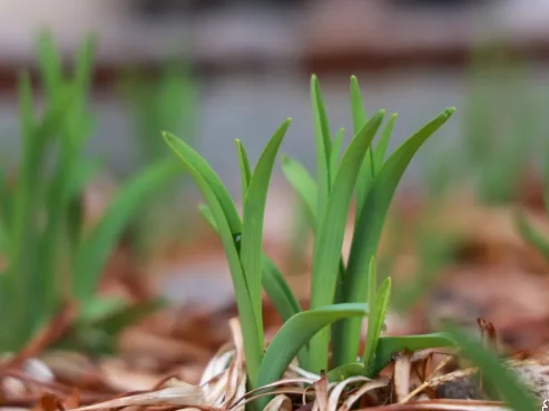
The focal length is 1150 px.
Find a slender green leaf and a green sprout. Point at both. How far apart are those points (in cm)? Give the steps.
Slender green leaf: pixel (336, 235), depth ≈ 48.4 cm
Green sprout: pixel (327, 263), depth ≈ 48.6 cm
Gap across the image ≈ 1.2 cm
Depth gap = 48.6 - 48.4 = 0.2 cm
Distance = √(gap across the image² + depth gap²) = √(1.2² + 0.2²) = 1.2 cm
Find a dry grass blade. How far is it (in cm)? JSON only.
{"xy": [115, 403], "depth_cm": 47.9}
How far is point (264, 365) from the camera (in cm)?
48.0
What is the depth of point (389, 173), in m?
0.489
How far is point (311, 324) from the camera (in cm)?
46.0
